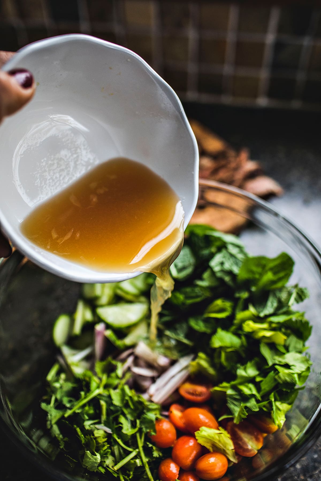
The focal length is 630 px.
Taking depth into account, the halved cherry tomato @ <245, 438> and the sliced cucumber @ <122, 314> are 5.9 in apart.
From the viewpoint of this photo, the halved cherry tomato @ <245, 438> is 18.1 in away.
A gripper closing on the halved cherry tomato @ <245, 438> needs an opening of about 0.9 in.
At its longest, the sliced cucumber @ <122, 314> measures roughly 1.7 in.
